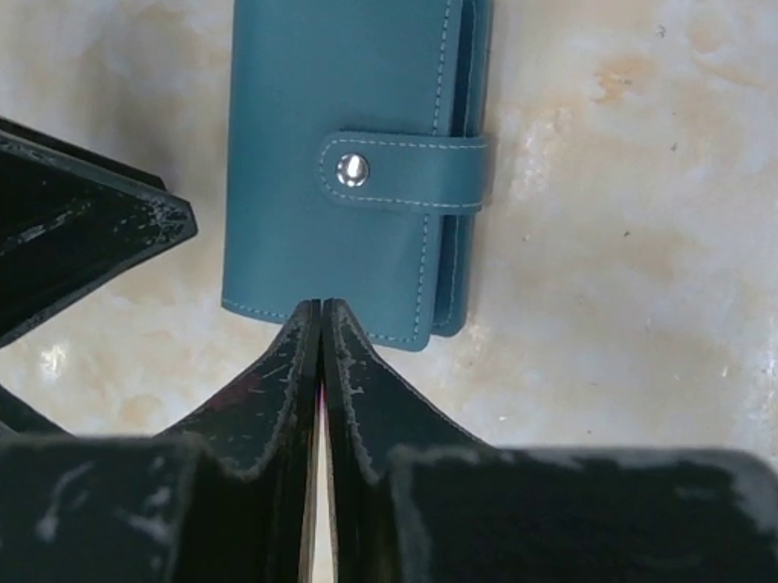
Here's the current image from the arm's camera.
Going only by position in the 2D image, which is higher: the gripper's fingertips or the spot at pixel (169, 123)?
the spot at pixel (169, 123)
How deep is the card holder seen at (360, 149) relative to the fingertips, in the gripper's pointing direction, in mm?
56 millimeters
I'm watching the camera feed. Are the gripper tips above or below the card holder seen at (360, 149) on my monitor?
below
